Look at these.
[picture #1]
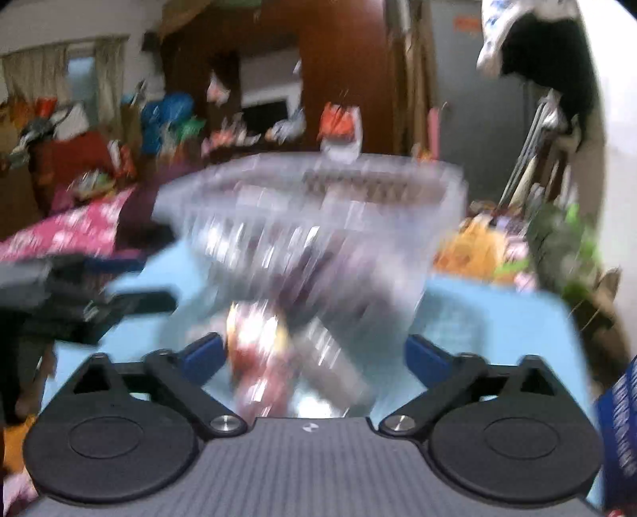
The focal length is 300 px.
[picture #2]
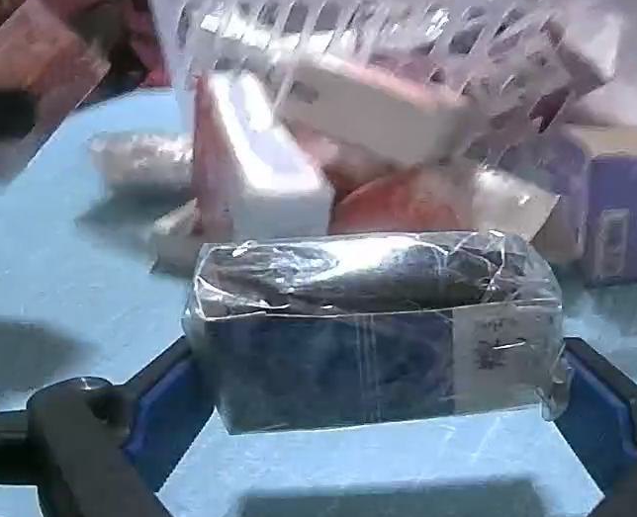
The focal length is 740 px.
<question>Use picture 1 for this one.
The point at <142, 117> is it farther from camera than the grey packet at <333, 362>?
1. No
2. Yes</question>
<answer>2</answer>
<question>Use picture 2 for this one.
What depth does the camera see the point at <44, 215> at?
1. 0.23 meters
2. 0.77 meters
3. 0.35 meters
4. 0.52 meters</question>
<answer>3</answer>
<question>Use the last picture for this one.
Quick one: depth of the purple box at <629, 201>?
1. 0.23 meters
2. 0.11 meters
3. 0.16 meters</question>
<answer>1</answer>
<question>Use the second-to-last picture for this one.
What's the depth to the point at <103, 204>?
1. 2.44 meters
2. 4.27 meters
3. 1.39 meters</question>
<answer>3</answer>
